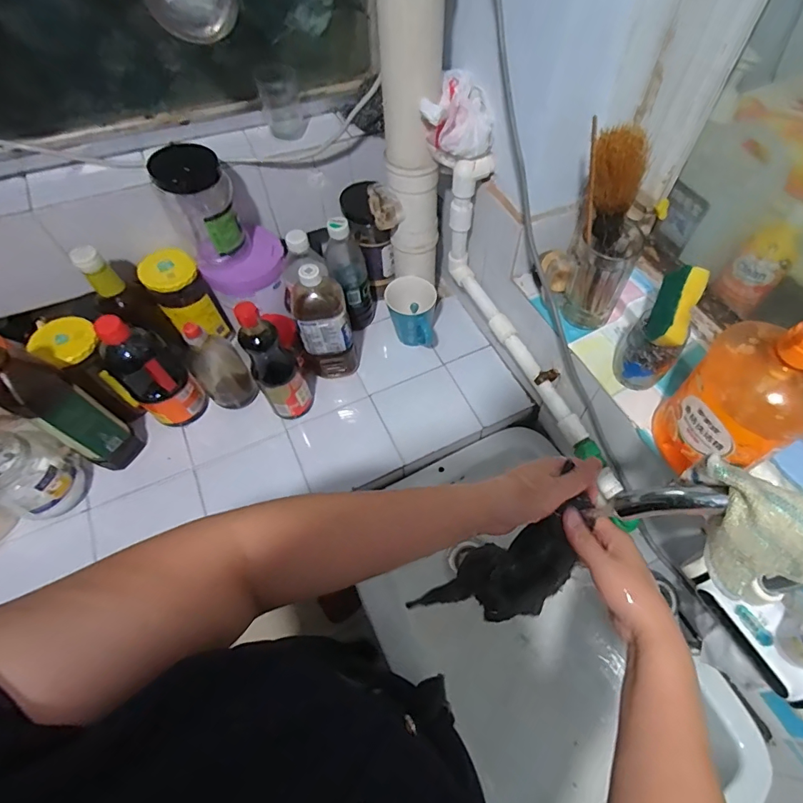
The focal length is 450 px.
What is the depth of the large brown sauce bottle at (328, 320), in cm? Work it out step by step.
Endpoints: (308, 263), (335, 377)
Actual size ≈ 19.1 cm
Size in pixels = √((335 - 308)² + (377 - 263)²) = 117 px
Distance = focal length × actual size / size in pixels = 450 × 19.1 / 117 = 73.5 cm
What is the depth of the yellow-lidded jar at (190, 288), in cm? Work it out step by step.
Endpoints: (157, 249), (227, 338)
Actual size ≈ 18.5 cm
Size in pixels = √((227 - 157)² + (338 - 249)²) = 113 px
Distance = focal length × actual size / size in pixels = 450 × 18.5 / 113 = 73.7 cm
